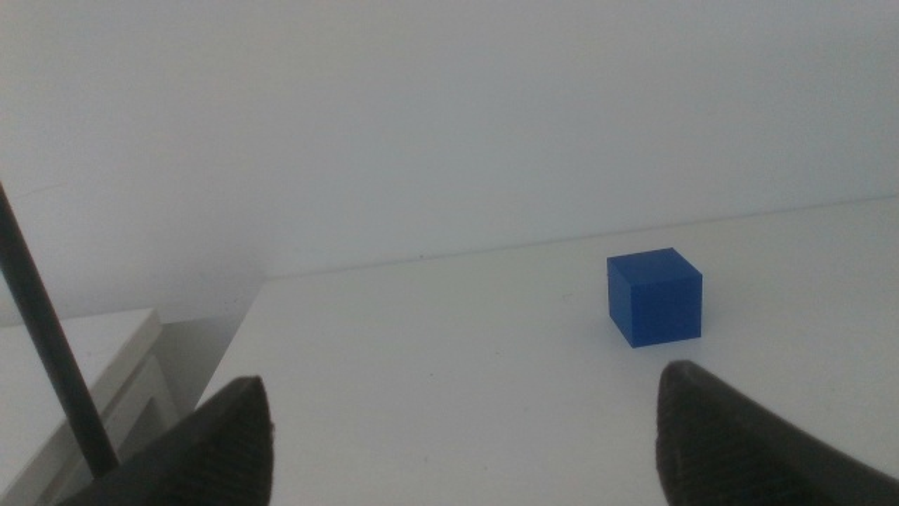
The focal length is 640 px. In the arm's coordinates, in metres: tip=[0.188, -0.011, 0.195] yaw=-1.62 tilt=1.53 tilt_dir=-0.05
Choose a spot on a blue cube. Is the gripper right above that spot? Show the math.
Blue cube: at (656, 297)
Spot straight below the gripper: below the picture
Gap right in the picture ≈ 0.120 m
Gap up in the picture ≈ 0.281 m
Picture right, in the arm's axes = (cos(yaw), sin(yaw)) = (cos(-1.62), sin(-1.62)) = (-0.049, -0.999)
Picture up, in the arm's axes = (-sin(yaw), cos(yaw)) = (0.999, -0.049)
Move = gap right * picture right + gap up * picture up = 0.120 * (-0.049, -0.999) + 0.281 * (0.999, -0.049) = (0.275, -0.134) m
Goal = tip + move = (0.188, -0.011) + (0.275, -0.134) = (0.463, -0.145) m
Distance to move = sqrt(0.275^2 + (-0.134)^2) = 0.306 m
Lined up (within 0.02 m)? 0.306 >= 0.02, so no
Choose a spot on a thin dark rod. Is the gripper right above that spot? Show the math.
Thin dark rod: at (51, 338)
Spot straight below the gripper: below the picture
Gap right in the picture ≈ -0.253 m
Gap up in the picture ≈ 0.236 m
Picture right, in the arm's axes = (cos(yaw), sin(yaw)) = (cos(-1.62), sin(-1.62)) = (-0.049, -0.999)
Picture up, in the arm's axes = (-sin(yaw), cos(yaw)) = (0.999, -0.049)
Move = gap right * picture right + gap up * picture up = -0.253 * (-0.049, -0.999) + 0.236 * (0.999, -0.049) = (0.248, 0.241) m
Goal = tip + move = (0.188, -0.011) + (0.248, 0.241) = (0.436, 0.230) m
Distance to move = sqrt(0.248^2 + 0.241^2) = 0.346 m
Lined up (within 0.02 m)? 0.346 >= 0.02, so no
